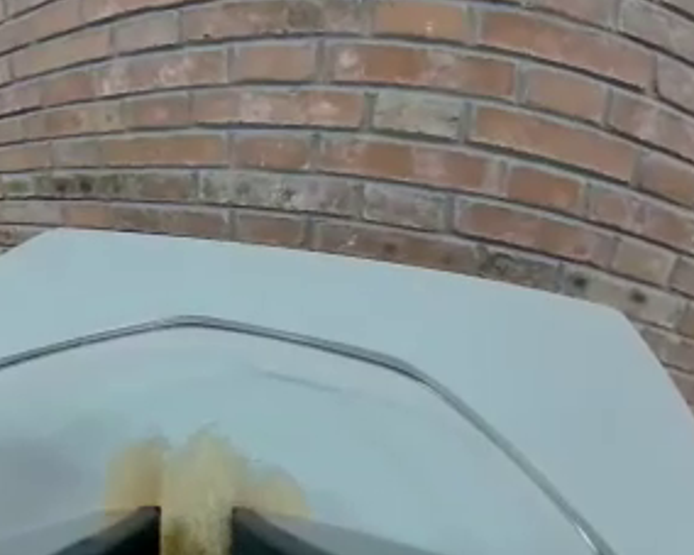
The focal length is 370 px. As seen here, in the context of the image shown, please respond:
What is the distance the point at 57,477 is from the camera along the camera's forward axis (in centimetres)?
14.5

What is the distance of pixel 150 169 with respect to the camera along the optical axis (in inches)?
21.37

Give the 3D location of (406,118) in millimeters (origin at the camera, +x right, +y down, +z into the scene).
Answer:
(85, -204, 498)

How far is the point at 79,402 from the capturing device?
0.20 metres

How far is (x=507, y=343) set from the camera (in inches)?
14.24

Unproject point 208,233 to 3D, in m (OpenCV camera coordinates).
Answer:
(-0.221, -0.078, 0.586)

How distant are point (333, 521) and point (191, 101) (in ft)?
1.80

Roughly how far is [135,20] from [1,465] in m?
0.60

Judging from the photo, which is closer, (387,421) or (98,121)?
(387,421)

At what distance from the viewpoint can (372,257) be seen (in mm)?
584

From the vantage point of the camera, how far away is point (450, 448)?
238 millimetres

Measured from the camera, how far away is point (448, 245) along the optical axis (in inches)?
22.30

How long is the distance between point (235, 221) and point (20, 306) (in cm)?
35.5

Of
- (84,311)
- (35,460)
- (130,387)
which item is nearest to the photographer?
(35,460)

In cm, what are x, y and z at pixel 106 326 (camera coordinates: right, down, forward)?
(-21.1, 4.1, 27.9)

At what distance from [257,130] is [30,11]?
0.47 metres

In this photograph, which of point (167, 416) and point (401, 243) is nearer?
point (167, 416)

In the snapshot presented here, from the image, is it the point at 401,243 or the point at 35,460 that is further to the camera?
the point at 401,243

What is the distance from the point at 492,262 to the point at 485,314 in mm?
191

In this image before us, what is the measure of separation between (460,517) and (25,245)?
1.947 feet

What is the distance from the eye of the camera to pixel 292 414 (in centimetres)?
23.6

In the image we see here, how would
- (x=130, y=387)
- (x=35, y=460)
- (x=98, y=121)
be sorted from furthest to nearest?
1. (x=98, y=121)
2. (x=130, y=387)
3. (x=35, y=460)

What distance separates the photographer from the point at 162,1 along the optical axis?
0.43m
